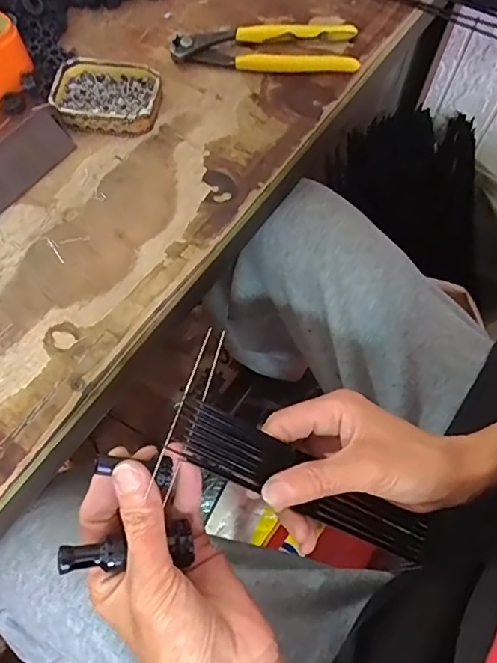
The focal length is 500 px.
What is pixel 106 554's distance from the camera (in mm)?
257

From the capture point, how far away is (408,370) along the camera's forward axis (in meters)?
0.439

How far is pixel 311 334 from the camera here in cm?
47.0

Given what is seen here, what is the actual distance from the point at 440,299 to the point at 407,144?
0.391 meters

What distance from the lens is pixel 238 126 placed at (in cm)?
42.6

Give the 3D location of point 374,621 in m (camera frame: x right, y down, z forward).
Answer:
(0.092, 0.211, 0.366)

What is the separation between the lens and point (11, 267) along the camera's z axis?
0.384 m

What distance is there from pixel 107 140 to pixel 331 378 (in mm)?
289

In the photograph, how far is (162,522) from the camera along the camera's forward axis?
0.245 metres

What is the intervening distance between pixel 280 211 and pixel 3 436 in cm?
28.7

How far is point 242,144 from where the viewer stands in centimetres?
42.0

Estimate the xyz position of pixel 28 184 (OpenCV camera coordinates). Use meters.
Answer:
(-0.178, -0.119, 0.409)

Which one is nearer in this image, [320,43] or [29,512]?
[29,512]

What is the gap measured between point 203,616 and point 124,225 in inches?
11.02

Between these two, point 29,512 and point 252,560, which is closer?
point 29,512

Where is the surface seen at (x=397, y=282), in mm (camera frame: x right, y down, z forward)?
(131, -43, 442)

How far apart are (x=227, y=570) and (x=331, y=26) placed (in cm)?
44.0

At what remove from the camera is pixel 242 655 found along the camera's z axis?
240 mm

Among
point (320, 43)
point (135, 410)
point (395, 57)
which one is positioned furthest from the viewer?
point (135, 410)

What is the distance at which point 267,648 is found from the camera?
247 millimetres

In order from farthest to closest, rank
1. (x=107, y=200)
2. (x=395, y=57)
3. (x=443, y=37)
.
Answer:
(x=395, y=57) > (x=443, y=37) > (x=107, y=200)

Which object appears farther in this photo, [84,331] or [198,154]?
[198,154]

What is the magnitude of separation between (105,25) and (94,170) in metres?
0.164
